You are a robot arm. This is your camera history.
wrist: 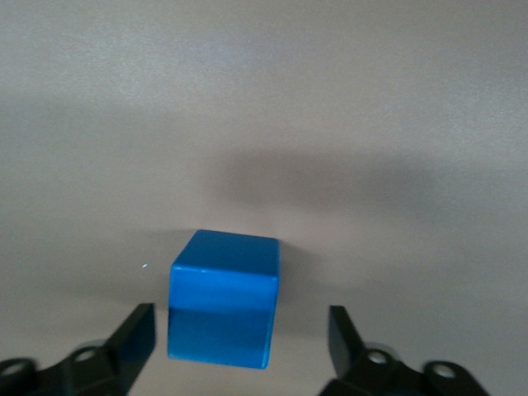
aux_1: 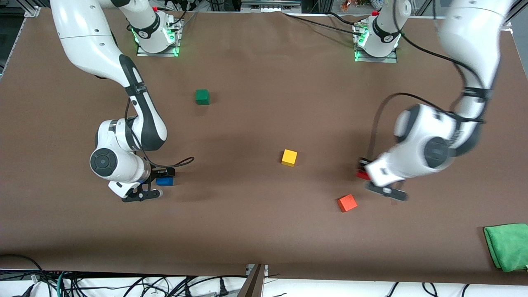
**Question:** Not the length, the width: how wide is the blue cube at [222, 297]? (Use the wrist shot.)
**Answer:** About 4.8 cm

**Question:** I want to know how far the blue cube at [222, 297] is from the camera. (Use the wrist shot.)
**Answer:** About 14.0 cm

